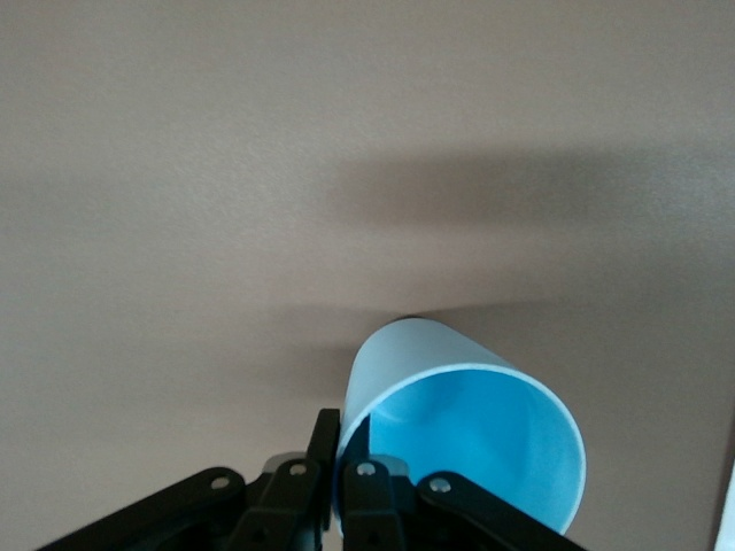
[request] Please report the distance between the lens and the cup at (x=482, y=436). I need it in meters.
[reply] roughly 0.194 m
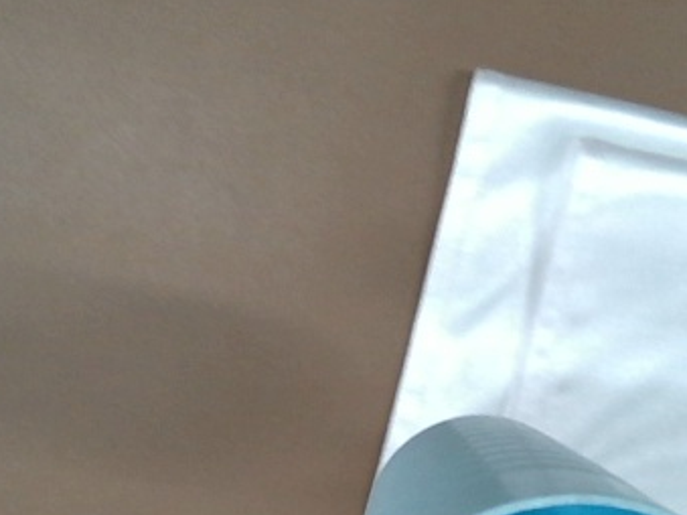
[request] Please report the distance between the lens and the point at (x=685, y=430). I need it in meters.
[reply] roughly 0.309 m
